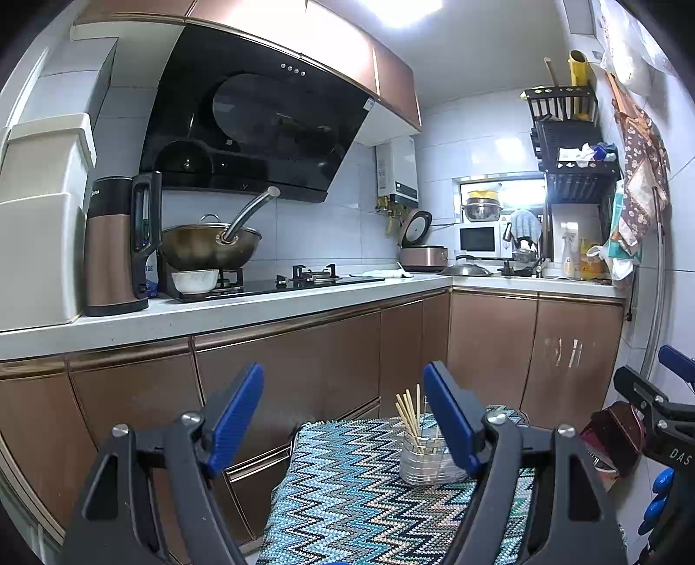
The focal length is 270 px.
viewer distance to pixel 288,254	1234 mm
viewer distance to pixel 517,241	1245 mm
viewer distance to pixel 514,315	1033 mm
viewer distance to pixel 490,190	1583 mm
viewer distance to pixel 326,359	670 mm
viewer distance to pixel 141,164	626 mm
